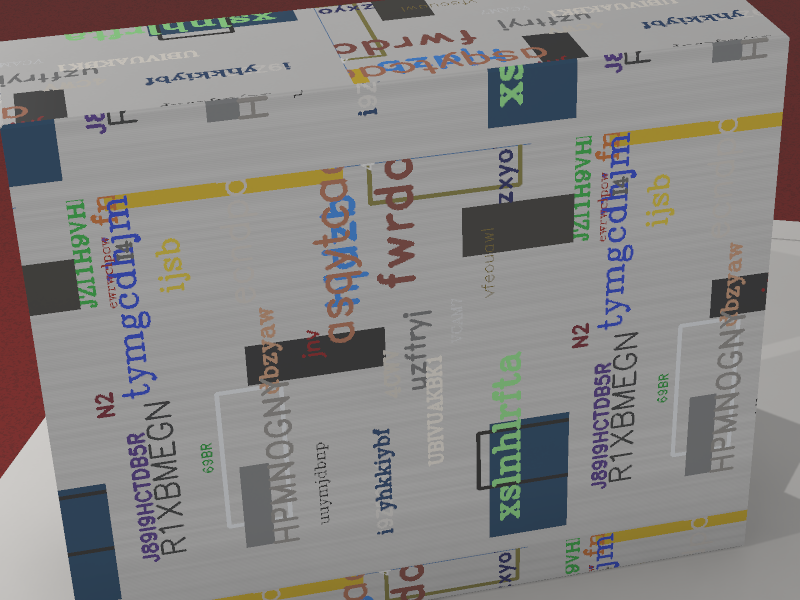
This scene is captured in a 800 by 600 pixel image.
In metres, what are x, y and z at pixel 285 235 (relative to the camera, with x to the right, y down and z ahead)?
(-0.029, -0.016, 0.437)

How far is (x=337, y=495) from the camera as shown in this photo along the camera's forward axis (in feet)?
1.57

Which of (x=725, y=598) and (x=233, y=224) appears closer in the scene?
(x=233, y=224)

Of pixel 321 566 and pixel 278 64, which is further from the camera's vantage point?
pixel 321 566

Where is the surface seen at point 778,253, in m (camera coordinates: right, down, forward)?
(0.151, -0.019, 0.684)

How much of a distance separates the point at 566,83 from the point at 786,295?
0.25 m

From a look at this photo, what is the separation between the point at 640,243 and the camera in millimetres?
462

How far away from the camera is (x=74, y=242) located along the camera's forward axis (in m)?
0.42

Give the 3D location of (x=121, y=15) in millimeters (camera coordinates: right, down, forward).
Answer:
(-310, -317, 1913)

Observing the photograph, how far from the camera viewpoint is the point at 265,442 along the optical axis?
18.34 inches

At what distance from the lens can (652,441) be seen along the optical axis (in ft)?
1.63

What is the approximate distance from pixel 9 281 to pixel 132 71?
0.99 m

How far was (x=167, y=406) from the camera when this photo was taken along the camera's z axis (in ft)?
1.49

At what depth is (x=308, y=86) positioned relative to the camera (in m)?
0.42

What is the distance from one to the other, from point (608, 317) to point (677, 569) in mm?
92

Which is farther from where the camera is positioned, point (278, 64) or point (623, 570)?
point (623, 570)

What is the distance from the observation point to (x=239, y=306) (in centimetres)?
44.4

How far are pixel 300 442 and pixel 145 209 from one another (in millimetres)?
84

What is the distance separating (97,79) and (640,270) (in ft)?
0.50

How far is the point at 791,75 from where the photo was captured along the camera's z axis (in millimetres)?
1710

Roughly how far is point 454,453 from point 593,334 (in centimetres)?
5.1
